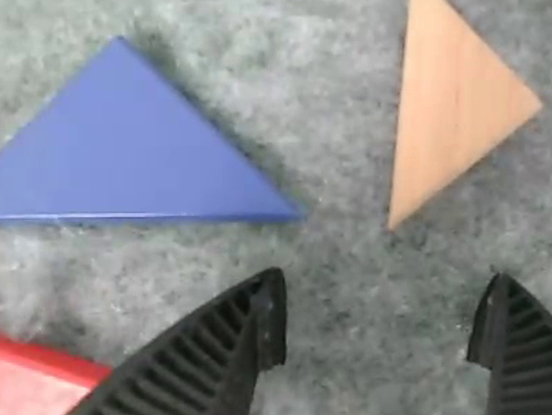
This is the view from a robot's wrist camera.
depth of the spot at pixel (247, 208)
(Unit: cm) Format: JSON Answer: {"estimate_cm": 11.5}
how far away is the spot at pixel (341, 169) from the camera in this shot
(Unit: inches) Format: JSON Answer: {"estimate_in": 4.7}
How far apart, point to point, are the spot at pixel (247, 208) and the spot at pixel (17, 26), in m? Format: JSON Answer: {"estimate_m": 0.055}
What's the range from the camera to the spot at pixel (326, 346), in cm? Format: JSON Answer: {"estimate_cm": 12.2}
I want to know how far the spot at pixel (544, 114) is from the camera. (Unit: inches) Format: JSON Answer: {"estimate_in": 4.6}
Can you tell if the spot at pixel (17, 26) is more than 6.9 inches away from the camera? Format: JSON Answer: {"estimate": false}
